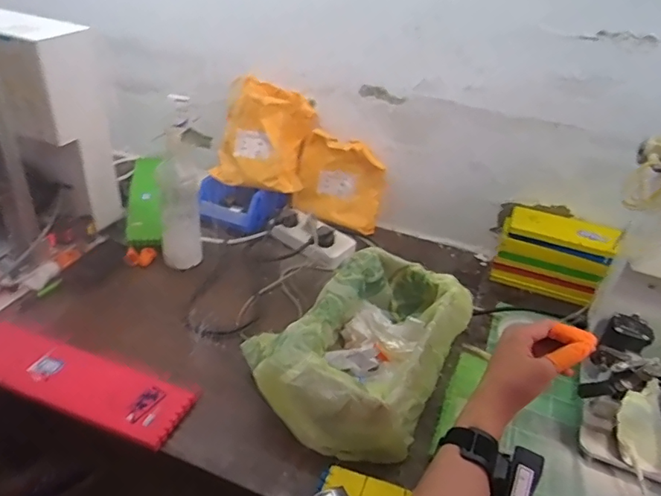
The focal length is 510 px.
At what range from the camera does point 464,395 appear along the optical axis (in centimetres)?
65.6

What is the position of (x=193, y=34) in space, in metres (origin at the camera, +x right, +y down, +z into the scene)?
(-0.289, -0.451, 1.074)

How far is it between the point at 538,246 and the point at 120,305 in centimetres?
66.4

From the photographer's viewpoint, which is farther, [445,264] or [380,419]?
[445,264]

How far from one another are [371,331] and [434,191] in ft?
1.142

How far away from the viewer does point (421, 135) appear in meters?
0.884

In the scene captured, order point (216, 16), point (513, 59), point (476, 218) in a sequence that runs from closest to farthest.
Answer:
point (513, 59), point (476, 218), point (216, 16)

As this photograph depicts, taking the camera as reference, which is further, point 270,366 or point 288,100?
point 288,100

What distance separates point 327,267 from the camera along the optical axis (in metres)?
0.877

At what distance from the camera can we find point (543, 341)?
0.583 metres

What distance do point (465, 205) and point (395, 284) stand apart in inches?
10.87

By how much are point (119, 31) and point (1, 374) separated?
0.779 metres

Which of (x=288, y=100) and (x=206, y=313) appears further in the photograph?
(x=288, y=100)

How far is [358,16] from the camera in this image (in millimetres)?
923

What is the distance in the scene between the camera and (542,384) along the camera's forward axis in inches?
21.57

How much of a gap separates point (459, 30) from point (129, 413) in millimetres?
745

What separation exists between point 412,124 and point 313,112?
7.54 inches

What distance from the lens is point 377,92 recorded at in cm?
87.5

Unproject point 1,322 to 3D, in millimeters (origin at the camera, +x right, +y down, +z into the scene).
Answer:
(-457, 103, 707)

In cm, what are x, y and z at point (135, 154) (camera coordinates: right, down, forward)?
(-43.8, -21.0, 114.5)

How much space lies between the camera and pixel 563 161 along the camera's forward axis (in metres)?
0.800

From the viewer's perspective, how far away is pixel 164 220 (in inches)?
32.21

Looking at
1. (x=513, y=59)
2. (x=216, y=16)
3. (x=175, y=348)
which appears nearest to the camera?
(x=175, y=348)
